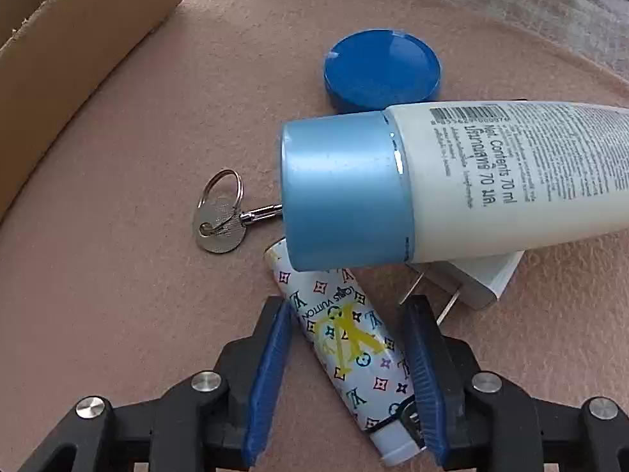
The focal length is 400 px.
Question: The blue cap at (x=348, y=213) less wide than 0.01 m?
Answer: no

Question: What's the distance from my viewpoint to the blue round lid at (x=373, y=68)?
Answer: 0.158 m

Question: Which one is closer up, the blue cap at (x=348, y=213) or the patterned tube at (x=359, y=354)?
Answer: the blue cap

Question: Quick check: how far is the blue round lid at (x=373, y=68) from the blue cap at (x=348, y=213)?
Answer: 0.093 m

